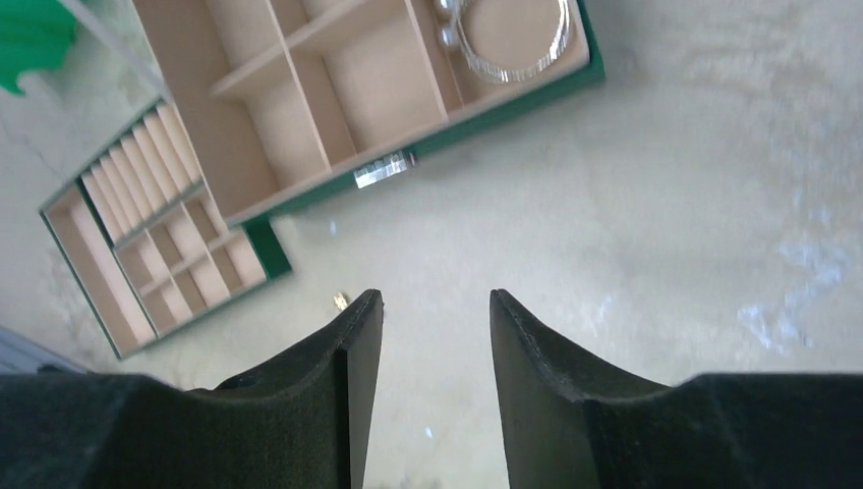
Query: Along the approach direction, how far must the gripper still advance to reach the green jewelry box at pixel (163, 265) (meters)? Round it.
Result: Around 0.15 meters forward.
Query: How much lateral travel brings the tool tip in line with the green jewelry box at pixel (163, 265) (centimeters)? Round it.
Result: Close to 24 centimeters to the left.
